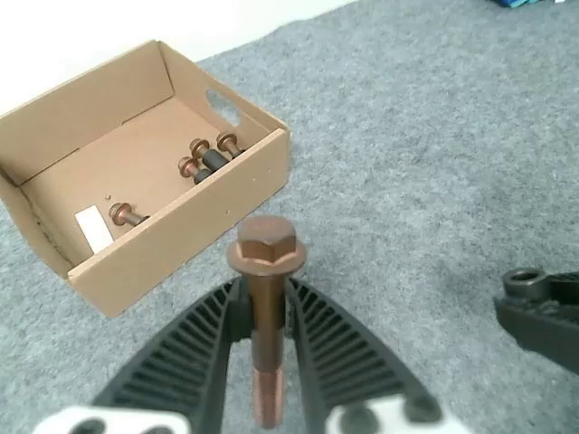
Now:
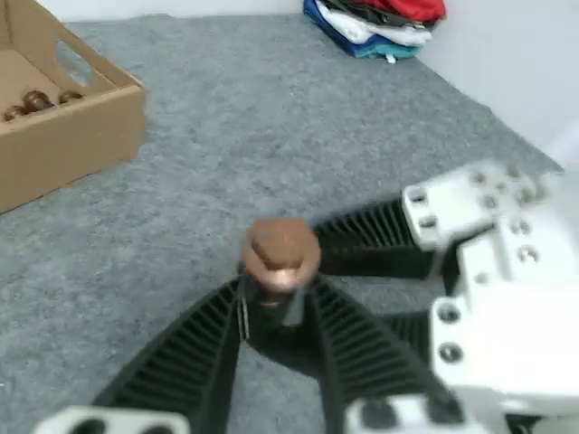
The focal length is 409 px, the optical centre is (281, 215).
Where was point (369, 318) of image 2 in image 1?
on the gripper
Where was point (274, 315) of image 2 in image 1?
moved
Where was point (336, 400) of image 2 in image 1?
on the gripper
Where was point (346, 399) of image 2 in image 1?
on the gripper
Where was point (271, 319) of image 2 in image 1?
moved
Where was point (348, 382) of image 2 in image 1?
on the gripper
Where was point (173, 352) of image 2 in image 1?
on the gripper
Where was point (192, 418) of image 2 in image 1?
on the gripper
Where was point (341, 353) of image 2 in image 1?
on the gripper
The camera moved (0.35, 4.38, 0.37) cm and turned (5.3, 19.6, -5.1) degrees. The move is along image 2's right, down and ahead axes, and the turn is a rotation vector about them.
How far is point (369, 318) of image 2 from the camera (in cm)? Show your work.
Same point in image 1: it moves with the camera, so can't triangulate
Estimated depth ≈ 9.5 cm
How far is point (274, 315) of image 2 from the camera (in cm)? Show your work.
Same point in image 1: it moved, so can't triangulate
Estimated depth ≈ 11.5 cm
